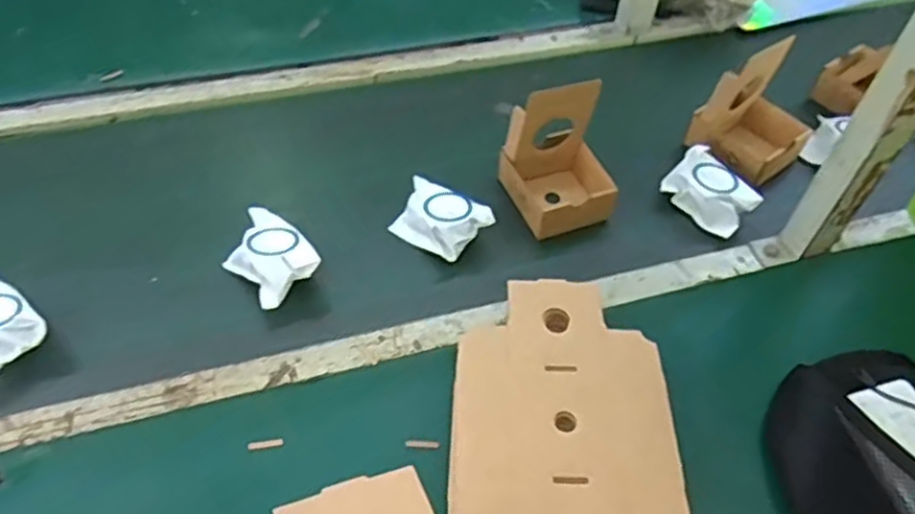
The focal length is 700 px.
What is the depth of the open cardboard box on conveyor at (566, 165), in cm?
80.8
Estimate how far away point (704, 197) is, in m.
0.83
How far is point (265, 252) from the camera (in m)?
0.73
